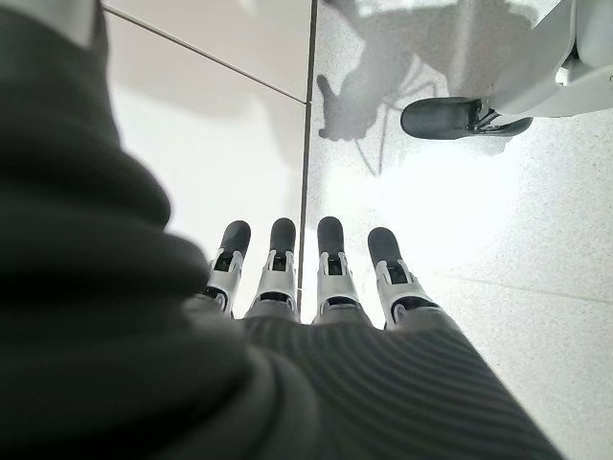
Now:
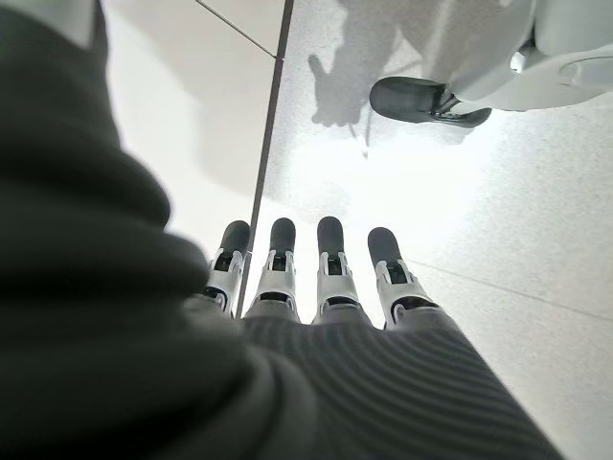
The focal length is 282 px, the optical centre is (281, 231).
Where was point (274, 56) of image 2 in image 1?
[304, 102]
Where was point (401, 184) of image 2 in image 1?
[448, 201]
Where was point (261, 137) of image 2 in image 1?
[299, 176]
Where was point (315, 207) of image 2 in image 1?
[360, 235]
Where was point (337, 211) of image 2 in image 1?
hidden
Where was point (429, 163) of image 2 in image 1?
[474, 176]
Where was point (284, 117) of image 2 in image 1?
[318, 153]
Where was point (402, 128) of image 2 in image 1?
[439, 146]
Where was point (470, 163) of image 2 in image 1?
[519, 170]
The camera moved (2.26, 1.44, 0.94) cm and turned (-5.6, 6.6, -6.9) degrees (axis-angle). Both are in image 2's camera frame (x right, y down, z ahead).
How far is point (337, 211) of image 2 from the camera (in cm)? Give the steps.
Match in image 1: hidden, so can't triangulate
Depth ≈ 53.0 cm
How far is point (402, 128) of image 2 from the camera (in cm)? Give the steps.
Match in image 1: (439, 146)
Lens distortion: small
Corrected for the turn = (439, 146) rotated by (5.6, -6.6, 6.9) degrees = (413, 138)
Shift in x = 413 − 402 = 11 px
Pixels from centre = 413 − 281 = 132 px
Depth = (focal length × move right − pixels from centre × move ahead) ÷ shift = (282 × 2.26 − 132 × 0.94) ÷ 11 = (637.32 − 124.08) ÷ 11 = 513.24 ÷ 11 = 46.7 cm
